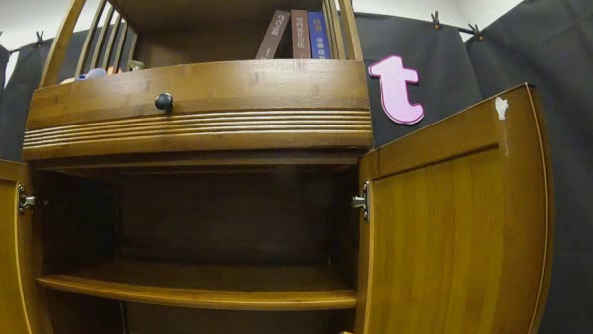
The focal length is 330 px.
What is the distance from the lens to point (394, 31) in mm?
1190

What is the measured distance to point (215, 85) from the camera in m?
0.45

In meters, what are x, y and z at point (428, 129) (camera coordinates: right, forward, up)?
(0.125, 0.280, 0.041)

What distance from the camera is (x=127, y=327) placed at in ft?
2.51

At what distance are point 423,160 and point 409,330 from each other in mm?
205

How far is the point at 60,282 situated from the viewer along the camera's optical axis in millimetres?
430

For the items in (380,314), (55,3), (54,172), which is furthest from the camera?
(55,3)

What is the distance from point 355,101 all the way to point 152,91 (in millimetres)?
305

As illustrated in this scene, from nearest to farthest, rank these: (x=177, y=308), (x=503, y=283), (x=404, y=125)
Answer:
(x=503, y=283)
(x=177, y=308)
(x=404, y=125)

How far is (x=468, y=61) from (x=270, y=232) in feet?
3.80

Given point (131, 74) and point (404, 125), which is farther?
point (404, 125)

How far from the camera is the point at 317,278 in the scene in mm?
605

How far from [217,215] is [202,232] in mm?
71

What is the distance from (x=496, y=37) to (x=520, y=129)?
1321mm

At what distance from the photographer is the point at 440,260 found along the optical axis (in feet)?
0.84

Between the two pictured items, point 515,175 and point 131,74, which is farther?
point 131,74

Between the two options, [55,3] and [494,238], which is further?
[55,3]

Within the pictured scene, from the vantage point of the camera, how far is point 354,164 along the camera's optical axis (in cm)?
46.0

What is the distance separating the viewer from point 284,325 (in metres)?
0.82

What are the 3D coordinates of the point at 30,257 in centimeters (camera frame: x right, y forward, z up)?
(-49.0, 40.9, -18.2)

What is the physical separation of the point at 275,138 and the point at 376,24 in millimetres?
1068

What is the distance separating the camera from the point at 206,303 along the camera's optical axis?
0.42 meters

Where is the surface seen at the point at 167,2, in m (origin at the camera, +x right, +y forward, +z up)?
(-0.354, 0.757, 0.560)
